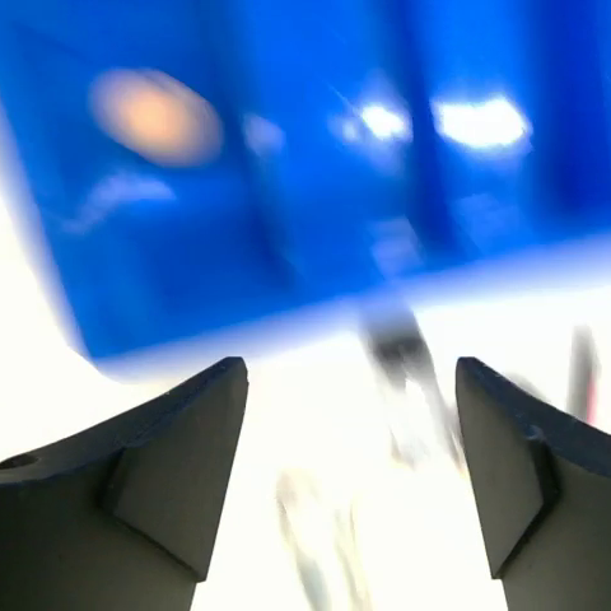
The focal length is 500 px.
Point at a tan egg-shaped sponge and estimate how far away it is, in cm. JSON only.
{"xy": [155, 115], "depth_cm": 24.9}
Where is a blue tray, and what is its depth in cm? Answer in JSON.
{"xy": [490, 191], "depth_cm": 28.6}
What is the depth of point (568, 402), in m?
0.331
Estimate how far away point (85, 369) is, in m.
0.291
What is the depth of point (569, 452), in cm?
7.6
